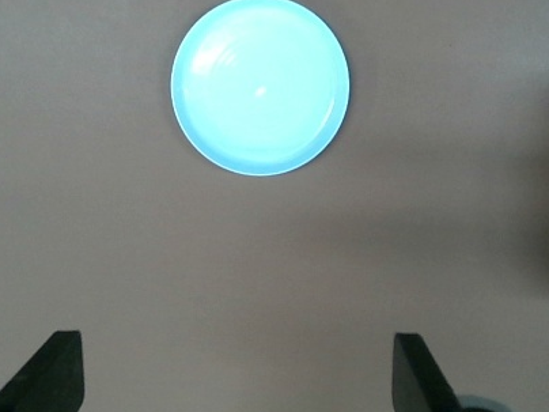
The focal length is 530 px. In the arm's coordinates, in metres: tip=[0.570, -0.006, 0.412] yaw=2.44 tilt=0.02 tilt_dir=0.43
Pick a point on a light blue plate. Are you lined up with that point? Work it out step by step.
Light blue plate: pixel (258, 83)
Spot straight below the gripper: (264, 180)
Gap right in the image ≈ -0.005 m
Gap up in the image ≈ 0.105 m
Image right, in the arm's axes = (cos(yaw), sin(yaw)) = (cos(2.44), sin(2.44)) = (-0.764, 0.645)
Image up, in the arm's axes = (-sin(yaw), cos(yaw)) = (-0.645, -0.764)
Move = gap right × image right + gap up × image up = -0.005 × (-0.764, 0.645) + 0.105 × (-0.645, -0.764) = (-0.064, -0.083) m
Target = tip + move = (0.570, -0.006) + (-0.064, -0.083) = (0.506, -0.089) m
Length of the move = √((-0.064)² + (-0.083)²) = 0.105 m
Lined up (within 0.02 m)? 0.105 ≥ 0.02, so no
